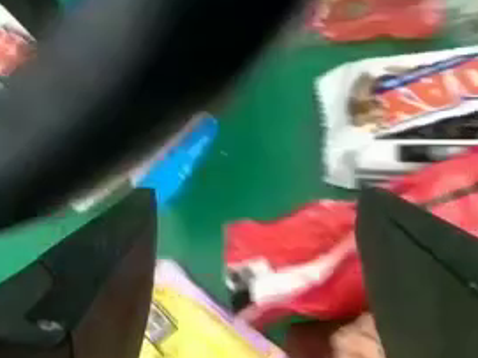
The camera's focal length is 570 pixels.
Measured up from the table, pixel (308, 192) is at 0 in.
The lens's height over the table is 7 in.
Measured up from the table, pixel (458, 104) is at 1 in.
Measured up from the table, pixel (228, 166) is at 0 in.
